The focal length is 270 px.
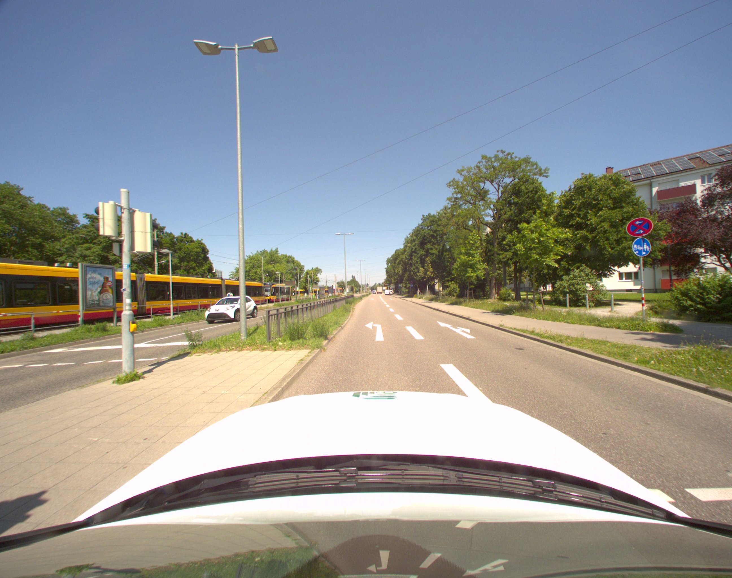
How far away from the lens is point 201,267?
196 feet

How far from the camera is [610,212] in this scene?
735 inches

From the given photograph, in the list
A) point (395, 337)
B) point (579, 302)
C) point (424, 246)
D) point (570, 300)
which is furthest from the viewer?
point (424, 246)

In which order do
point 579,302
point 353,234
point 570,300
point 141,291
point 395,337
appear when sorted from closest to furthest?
point 395,337 → point 570,300 → point 579,302 → point 141,291 → point 353,234

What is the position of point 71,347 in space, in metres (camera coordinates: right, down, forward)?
(-10.61, 2.10, 9.70)

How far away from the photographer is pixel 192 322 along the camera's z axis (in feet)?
53.8

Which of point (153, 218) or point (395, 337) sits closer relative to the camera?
point (153, 218)

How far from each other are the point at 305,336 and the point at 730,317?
560 inches

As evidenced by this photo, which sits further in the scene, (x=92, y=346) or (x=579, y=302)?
(x=579, y=302)

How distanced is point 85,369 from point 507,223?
34.6 metres

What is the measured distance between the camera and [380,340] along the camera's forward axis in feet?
27.8

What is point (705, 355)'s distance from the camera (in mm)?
4863

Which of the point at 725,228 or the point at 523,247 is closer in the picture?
the point at 523,247

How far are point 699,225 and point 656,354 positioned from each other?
859 inches

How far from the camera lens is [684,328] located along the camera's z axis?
333 inches

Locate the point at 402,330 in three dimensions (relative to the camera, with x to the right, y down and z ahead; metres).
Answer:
(1.20, 1.62, 10.46)

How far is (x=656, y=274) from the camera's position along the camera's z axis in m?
34.1

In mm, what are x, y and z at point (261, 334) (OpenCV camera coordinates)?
(-3537, 1522, 8876)

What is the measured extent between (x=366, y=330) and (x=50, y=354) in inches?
395

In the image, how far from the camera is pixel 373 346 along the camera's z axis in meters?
7.70

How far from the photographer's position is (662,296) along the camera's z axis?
1174 centimetres

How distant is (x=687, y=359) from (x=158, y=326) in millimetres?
18829

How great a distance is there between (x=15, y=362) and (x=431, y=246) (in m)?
48.7
